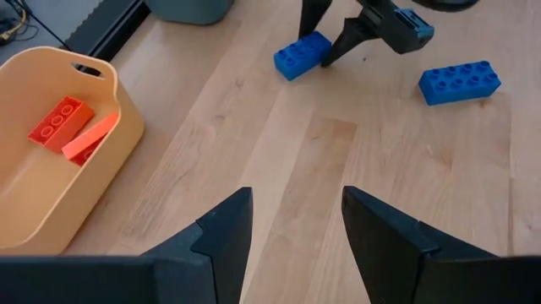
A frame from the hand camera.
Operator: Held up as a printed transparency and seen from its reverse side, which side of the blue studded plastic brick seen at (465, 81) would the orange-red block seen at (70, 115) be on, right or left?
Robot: right
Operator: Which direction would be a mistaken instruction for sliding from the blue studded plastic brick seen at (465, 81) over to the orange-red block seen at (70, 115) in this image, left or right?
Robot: right
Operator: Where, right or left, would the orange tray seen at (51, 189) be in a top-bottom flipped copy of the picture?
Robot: left
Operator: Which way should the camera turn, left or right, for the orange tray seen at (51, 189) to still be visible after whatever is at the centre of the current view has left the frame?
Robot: left
